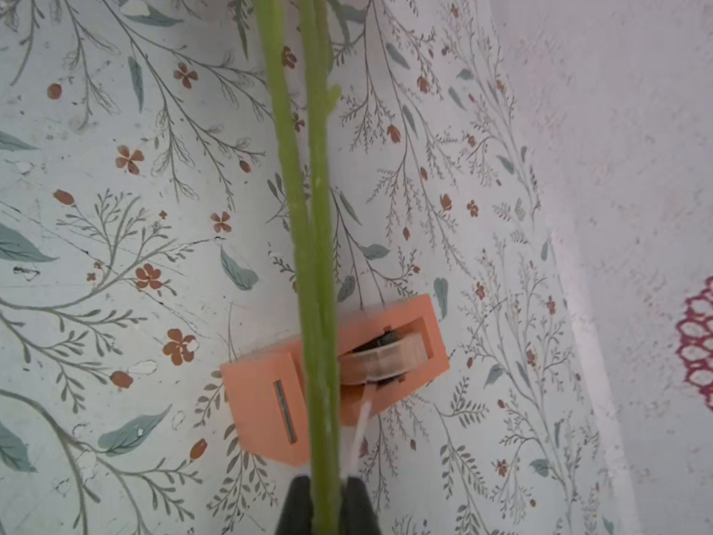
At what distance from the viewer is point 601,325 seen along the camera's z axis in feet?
1.64

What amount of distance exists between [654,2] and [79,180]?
53.7 centimetres

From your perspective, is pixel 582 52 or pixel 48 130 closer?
pixel 48 130

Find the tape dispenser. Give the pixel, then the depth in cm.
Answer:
(262,392), 18.0 cm

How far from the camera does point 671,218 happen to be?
44.3 centimetres

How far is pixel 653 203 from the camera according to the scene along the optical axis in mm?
451

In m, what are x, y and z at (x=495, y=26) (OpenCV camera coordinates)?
(0.168, -0.274, 0.513)

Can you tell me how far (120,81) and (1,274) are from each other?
0.11m

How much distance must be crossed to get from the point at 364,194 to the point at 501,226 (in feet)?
0.61

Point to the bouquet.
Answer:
(306,167)

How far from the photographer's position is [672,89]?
430mm

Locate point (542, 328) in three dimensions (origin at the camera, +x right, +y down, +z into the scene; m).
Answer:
(0.193, 0.060, 0.441)

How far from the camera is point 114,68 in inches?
8.19

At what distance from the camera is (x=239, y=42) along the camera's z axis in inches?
10.36

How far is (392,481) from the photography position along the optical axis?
0.898 ft

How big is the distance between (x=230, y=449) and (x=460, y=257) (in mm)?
248

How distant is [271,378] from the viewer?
0.17 meters

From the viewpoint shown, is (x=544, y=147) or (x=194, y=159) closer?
(x=194, y=159)

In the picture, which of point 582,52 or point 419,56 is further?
point 582,52
